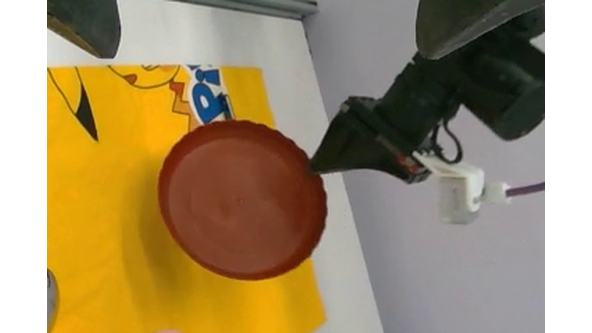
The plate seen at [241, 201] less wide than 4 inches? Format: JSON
{"value": false}
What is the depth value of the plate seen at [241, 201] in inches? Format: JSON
{"value_in": 21.5}
